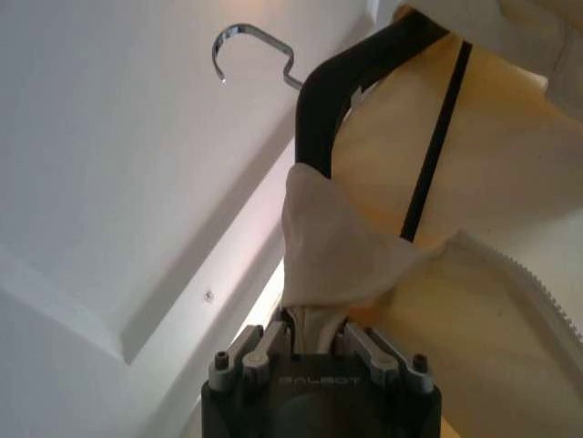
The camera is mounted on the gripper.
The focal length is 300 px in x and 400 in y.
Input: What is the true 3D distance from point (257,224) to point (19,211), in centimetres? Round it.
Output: about 207 centimetres
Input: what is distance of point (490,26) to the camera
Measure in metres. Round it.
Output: about 0.24 metres
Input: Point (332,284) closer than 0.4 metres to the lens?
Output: yes
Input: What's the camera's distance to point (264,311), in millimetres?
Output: about 3780 millimetres
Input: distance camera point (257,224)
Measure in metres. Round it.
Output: about 3.20 metres
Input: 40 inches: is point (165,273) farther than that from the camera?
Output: yes
